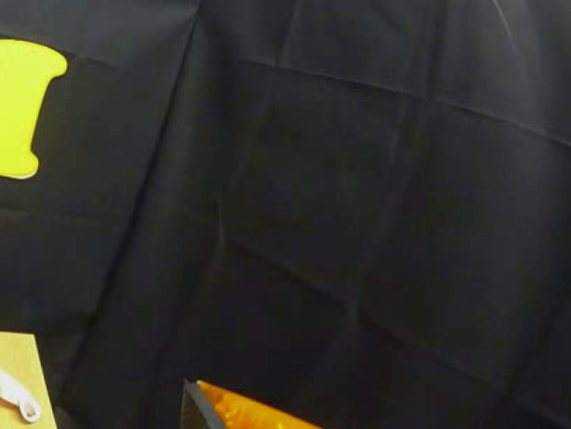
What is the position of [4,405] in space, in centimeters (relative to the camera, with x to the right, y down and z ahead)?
(-37.0, 33.3, 51.1)

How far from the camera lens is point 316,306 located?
0.72 meters

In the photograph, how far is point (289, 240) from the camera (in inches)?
30.28

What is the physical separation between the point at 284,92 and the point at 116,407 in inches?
35.87

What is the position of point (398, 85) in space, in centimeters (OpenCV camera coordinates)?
(19.6, -21.4, 68.0)

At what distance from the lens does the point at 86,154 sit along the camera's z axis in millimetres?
842

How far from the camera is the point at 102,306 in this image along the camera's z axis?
0.99 m

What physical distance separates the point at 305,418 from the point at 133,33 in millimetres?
878

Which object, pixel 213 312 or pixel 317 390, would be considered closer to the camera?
pixel 317 390

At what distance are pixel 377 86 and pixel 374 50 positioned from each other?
0.07 meters

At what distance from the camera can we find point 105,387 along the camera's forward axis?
100.5 cm

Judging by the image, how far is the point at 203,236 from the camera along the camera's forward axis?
2.875 ft

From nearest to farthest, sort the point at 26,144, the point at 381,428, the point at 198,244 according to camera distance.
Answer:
the point at 381,428, the point at 26,144, the point at 198,244

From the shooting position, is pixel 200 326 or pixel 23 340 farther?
pixel 200 326

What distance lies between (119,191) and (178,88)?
290mm

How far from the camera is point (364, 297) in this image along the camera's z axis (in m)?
0.68

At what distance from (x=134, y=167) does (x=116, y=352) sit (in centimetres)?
50.5

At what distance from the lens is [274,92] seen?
806mm

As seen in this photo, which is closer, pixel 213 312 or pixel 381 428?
pixel 381 428

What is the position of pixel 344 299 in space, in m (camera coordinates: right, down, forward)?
(0.101, 0.145, 0.699)

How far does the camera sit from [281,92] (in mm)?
798

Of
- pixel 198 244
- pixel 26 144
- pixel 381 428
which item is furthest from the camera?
pixel 198 244

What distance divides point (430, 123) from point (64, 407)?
1181mm
